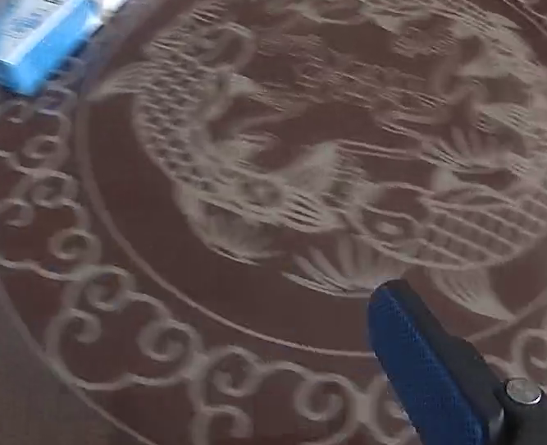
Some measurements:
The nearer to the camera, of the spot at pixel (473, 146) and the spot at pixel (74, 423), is the spot at pixel (74, 423).
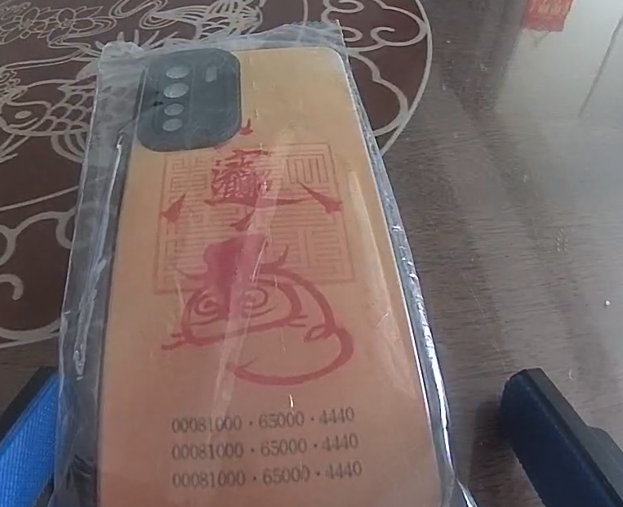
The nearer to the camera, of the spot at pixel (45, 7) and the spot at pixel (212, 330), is the spot at pixel (212, 330).
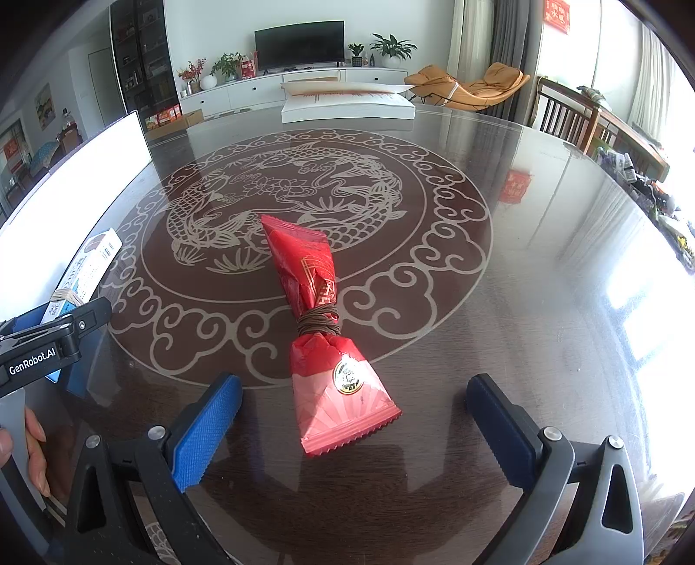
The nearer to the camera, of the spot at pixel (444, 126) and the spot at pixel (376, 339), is the spot at pixel (376, 339).
